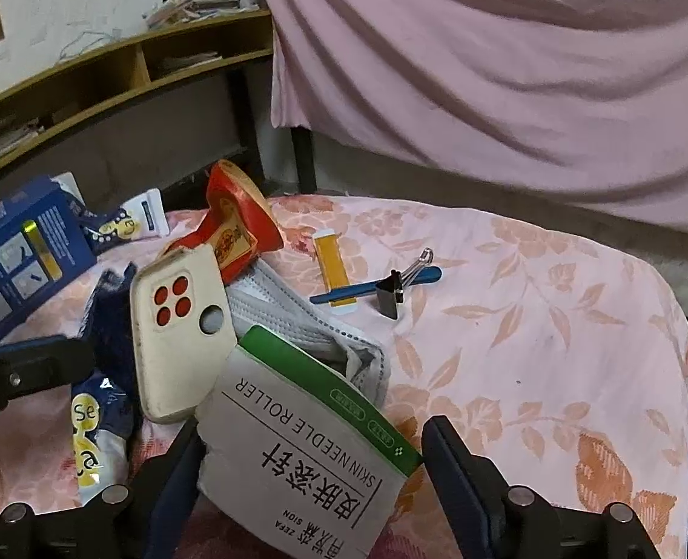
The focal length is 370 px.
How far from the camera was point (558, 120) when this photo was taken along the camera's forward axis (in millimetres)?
720

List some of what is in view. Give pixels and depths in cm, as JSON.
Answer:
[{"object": "yellow strip", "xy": [332, 258], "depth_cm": 23.6}, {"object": "binder clip", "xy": [393, 295], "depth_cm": 19.5}]

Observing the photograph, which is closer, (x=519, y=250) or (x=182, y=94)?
(x=519, y=250)

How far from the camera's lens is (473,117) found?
829 mm

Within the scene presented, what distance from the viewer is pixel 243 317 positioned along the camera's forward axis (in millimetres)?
145

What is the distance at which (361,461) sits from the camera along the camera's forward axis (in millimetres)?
91

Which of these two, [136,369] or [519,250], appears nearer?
[136,369]

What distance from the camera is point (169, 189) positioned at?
1.192 m

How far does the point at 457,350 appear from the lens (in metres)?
0.177

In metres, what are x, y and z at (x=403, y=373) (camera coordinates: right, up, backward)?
(0.028, -0.043, -0.167)

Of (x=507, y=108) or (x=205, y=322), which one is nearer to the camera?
(x=205, y=322)

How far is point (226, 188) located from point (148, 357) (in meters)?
0.081

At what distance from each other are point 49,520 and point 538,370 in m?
0.192

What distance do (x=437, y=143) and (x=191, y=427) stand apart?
3.156 feet

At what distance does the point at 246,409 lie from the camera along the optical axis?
0.090 meters

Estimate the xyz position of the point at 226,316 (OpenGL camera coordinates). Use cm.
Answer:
(-4.7, -1.4, -14.4)

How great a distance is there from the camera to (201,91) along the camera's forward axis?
1.182 meters

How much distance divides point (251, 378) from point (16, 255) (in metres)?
0.229
